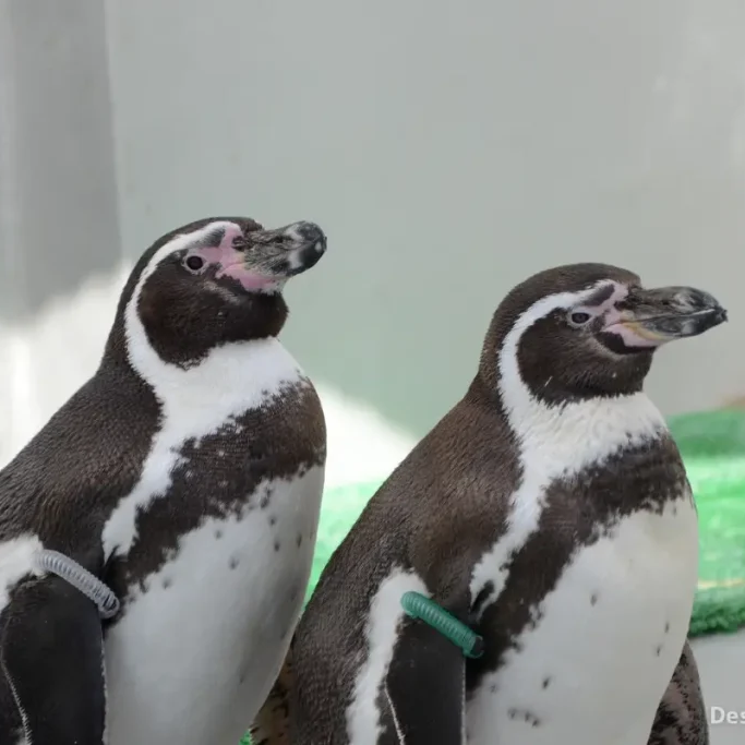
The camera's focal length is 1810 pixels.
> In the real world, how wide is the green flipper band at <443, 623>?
0.012 meters
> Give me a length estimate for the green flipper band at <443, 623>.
0.055 meters
